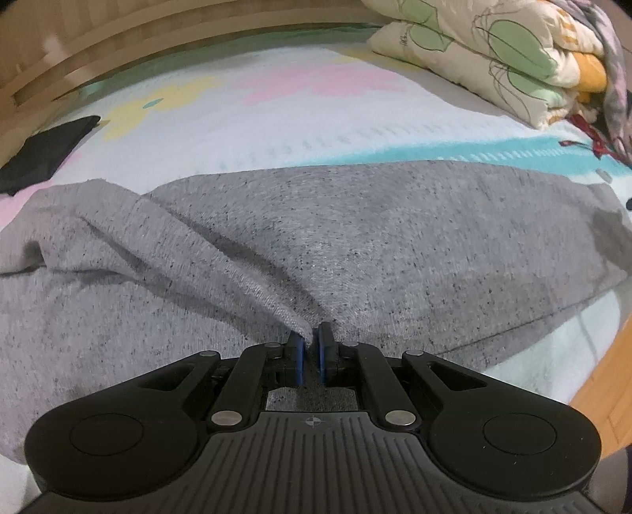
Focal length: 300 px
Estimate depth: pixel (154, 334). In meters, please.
0.159 meters
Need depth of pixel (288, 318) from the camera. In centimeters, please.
14.7 centimeters
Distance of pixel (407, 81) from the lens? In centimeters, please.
49.5 centimeters
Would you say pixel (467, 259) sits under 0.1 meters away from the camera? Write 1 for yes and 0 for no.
0
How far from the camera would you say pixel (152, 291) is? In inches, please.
6.9 inches
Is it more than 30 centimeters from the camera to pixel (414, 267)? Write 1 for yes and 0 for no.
0
